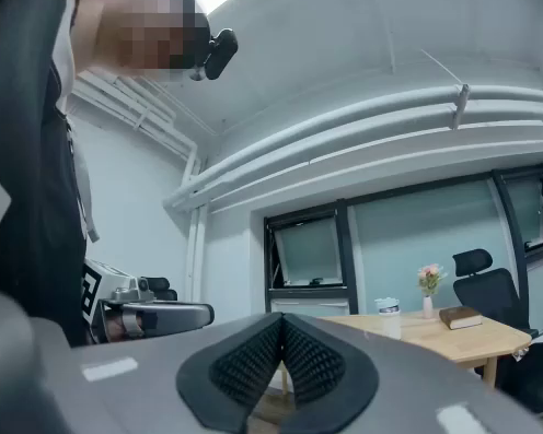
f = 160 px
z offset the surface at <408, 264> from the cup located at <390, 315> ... 66 centimetres.
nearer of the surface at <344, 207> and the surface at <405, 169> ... The surface at <405, 169>.
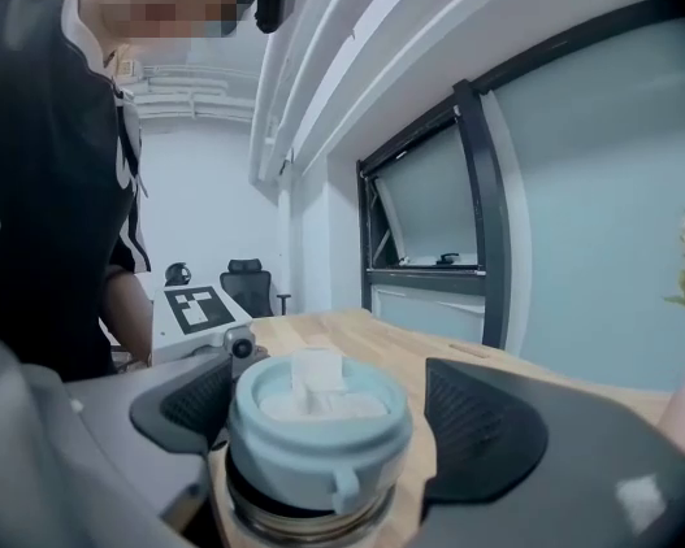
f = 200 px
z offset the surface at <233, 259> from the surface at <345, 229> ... 57 centimetres.
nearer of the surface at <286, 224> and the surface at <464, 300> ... The surface at <464, 300>.
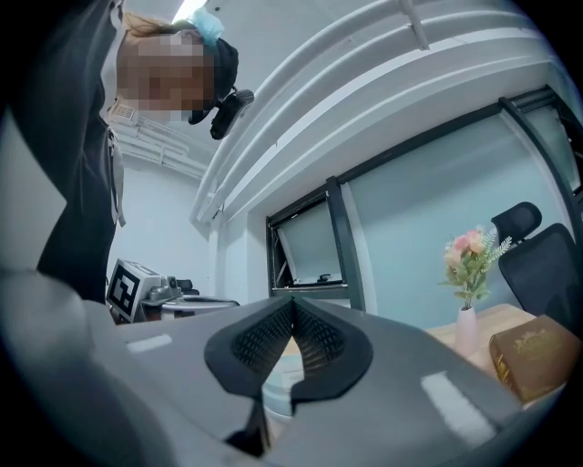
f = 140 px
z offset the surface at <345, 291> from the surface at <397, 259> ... 13 centimetres.
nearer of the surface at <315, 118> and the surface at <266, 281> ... The surface at <315, 118>.
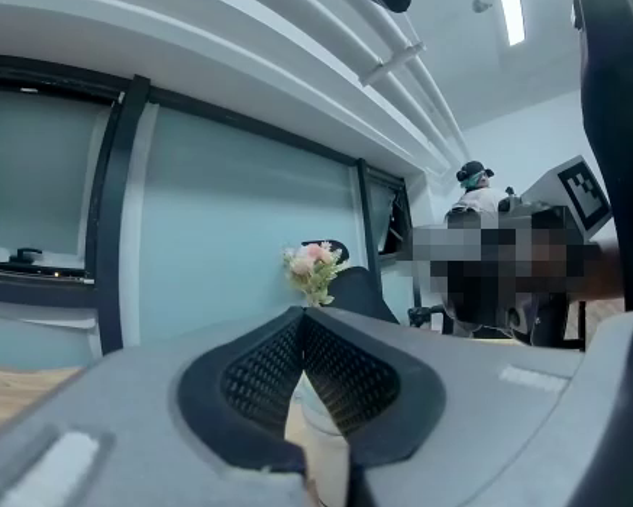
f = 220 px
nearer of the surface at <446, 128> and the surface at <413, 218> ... The surface at <446, 128>.
